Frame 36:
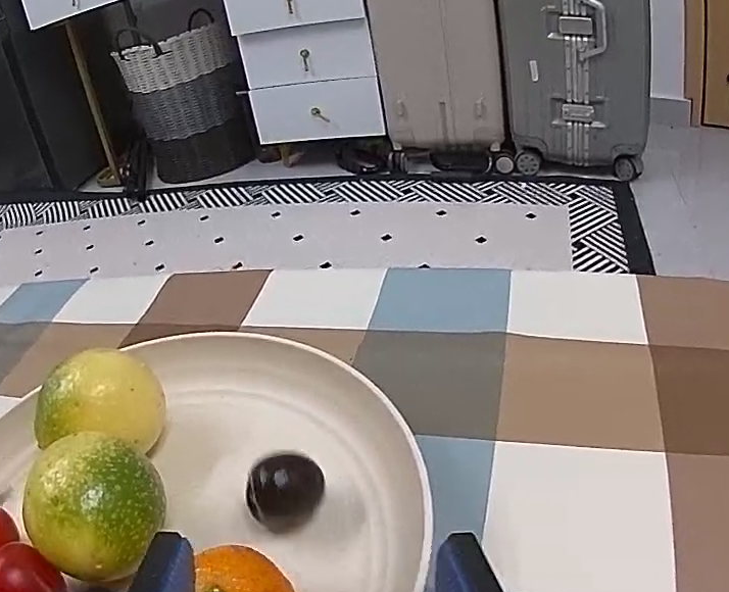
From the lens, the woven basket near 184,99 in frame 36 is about 1.96 meters away.
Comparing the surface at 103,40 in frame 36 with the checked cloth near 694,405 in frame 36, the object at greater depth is the surface at 103,40 in frame 36.
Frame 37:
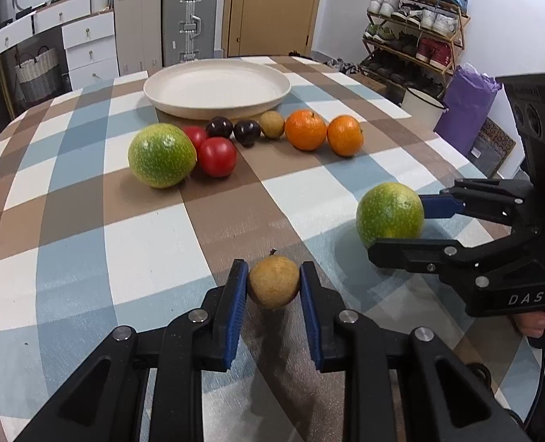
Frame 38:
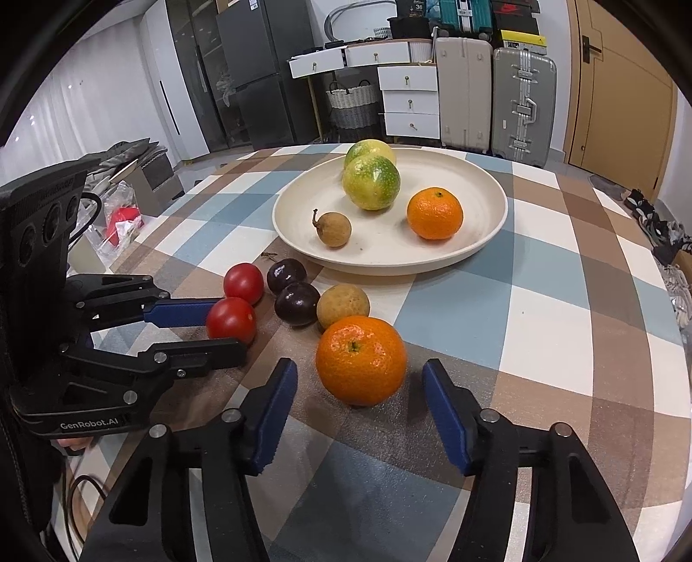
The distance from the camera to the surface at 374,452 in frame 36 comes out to 0.24 meters.
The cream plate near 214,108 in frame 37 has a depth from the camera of 0.30 meters.
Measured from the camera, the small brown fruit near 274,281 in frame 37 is 0.11 meters away.
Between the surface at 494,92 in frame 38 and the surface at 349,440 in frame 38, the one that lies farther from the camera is the surface at 494,92 in frame 38.
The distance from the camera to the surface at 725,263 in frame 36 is 1.32 meters.
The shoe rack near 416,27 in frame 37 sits 1.27 meters from the camera.
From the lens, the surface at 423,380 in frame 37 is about 0.05 meters away.
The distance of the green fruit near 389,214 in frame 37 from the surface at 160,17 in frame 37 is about 2.10 meters.
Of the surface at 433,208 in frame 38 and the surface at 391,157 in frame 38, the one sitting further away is the surface at 391,157 in frame 38.
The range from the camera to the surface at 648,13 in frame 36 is 1.43 meters.
